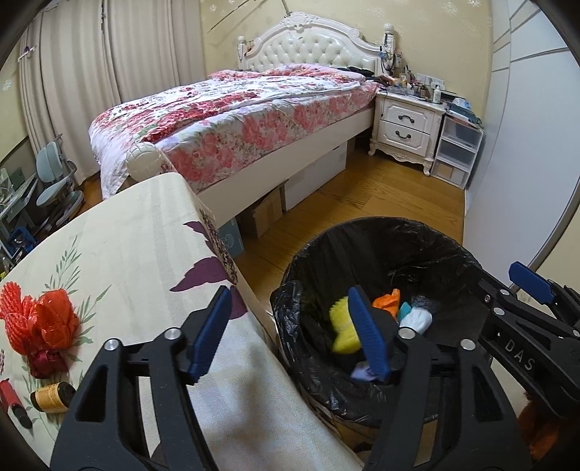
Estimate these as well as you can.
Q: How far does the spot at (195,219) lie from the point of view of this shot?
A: Roughly 8.6 inches from the viewpoint.
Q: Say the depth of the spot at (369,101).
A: 50.9 inches from the camera.
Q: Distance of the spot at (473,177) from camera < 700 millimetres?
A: no
